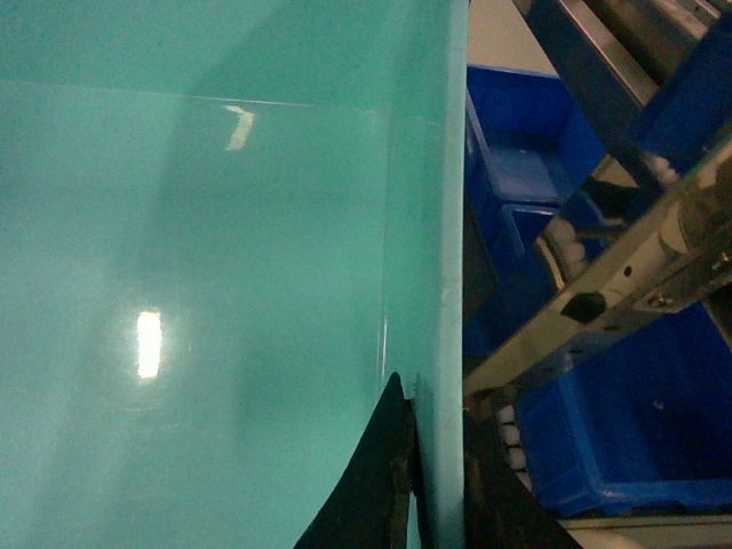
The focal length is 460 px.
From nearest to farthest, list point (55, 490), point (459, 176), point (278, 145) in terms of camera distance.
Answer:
point (459, 176) → point (55, 490) → point (278, 145)

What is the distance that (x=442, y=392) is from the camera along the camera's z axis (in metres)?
0.074

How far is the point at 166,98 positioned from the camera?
0.627ft

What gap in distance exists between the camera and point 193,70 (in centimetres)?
18.1

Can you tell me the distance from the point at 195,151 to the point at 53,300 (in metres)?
0.078

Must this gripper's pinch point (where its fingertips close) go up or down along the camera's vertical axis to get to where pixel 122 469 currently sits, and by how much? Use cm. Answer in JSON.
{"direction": "down", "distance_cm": 4.0}

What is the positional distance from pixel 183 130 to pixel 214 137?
13 mm

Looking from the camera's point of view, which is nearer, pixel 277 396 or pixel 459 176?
pixel 459 176

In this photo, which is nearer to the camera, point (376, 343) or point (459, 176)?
point (459, 176)

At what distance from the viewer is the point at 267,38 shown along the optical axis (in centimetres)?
16.7

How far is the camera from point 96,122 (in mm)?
187

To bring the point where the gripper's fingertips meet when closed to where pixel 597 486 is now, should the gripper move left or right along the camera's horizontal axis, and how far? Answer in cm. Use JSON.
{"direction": "right", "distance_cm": 24.5}

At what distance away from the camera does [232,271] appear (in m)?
0.176

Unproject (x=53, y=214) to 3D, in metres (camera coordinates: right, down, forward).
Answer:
(-0.124, -0.026, 0.176)

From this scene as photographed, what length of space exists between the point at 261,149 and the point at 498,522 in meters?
0.167

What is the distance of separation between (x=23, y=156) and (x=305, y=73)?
117mm

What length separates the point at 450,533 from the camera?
0.070m

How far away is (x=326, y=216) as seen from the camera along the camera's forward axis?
18.4 cm

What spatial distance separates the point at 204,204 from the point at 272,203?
2.7 cm

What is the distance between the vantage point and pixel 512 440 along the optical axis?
0.689 metres

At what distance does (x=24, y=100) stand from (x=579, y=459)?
0.592m

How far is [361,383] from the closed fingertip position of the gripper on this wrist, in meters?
0.069

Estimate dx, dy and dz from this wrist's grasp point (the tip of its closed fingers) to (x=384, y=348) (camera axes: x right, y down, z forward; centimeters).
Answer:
(-0.5, 0.1, 6.8)

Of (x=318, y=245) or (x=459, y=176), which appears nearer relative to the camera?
(x=459, y=176)

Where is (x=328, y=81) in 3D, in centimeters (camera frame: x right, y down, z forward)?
(-1.8, -8.0, 18.2)

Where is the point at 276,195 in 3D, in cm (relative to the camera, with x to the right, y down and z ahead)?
(-4.0, -3.6, 18.5)

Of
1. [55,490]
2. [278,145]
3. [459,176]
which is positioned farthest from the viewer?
[278,145]
